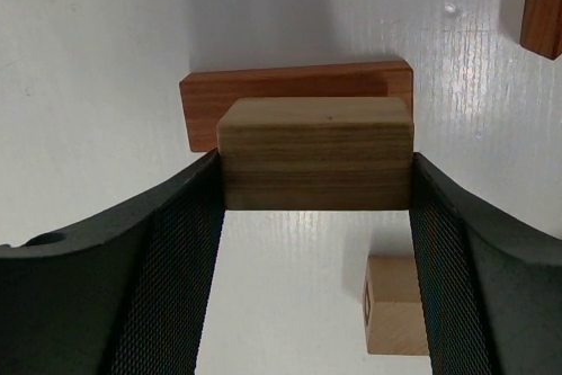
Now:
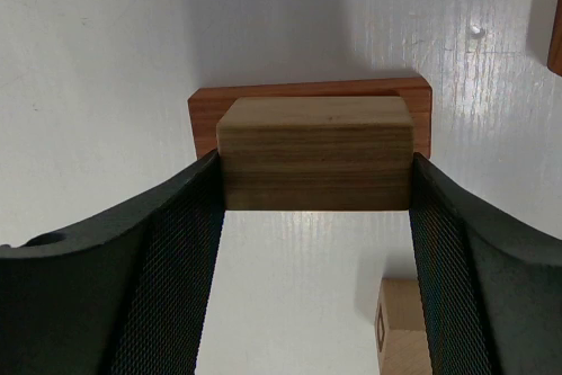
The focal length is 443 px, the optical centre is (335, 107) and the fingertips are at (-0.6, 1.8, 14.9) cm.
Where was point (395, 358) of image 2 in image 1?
[380, 330]
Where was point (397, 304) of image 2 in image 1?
[382, 279]
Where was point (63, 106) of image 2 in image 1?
[55, 91]
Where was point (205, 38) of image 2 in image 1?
[194, 23]
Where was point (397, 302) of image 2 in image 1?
[382, 277]
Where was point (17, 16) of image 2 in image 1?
[9, 3]
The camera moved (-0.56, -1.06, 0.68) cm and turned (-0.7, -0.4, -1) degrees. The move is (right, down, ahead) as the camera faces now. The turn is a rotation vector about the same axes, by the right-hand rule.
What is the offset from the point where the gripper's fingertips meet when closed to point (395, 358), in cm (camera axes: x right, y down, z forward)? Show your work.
Same point in image 1: (380, 330)
Lens distortion: small
Without the rotation = (380, 330) rotated by (0.7, 0.4, 1) degrees = (379, 324)
Parallax in y = 324 − 358 = -34 px
Pixels from centre = 324 − 107 = 217 px
Depth = (focal length × move down − pixels from centre × move ahead) / parallax = (443 × (-1.06) − 217 × 0.68) / (-34) = (-469.58 − 147.56) / (-34) = -617.14 / (-34) = 18.2 cm
Right of the camera = (x − centre x) × depth / focal length = (395 − 335) × 18.2 / 443 = 2.5 cm
Down from the camera = (y − centre y) × depth / focal length = (358 − 107) × 18.2 / 443 = 10.3 cm
Offset = (right, down, depth) − fingertips = (2.5, 10.3, 18.2) − (-0.6, 1.8, 14.9) = (3.1, 8.5, 3.3) cm
If I closed now, would that point be between the fingertips? no
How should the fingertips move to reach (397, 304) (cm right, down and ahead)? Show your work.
Same point in image 1: (382, 279)
Lens distortion: small
Without the rotation = (382, 279) rotated by (0.7, 0.4, 1) degrees = (382, 274)
Parallax in y = 274 − 304 = -30 px
Pixels from centre = 274 − 107 = 167 px
Depth = (focal length × move down − pixels from centre × move ahead) / parallax = (443 × (-1.06) − 167 × 0.68) / (-30) = (-469.58 − 113.56) / (-30) = -583.14 / (-30) = 19.4 cm
Right of the camera = (x − centre x) × depth / focal length = (397 − 335) × 19.4 / 443 = 2.7 cm
Down from the camera = (y − centre y) × depth / focal length = (304 − 107) × 19.4 / 443 = 8.6 cm
Offset = (right, down, depth) − fingertips = (2.7, 8.6, 19.4) − (-0.6, 1.8, 14.9) = (3.3, 6.8, 4.5) cm
If I closed now, would that point be between the fingertips? no
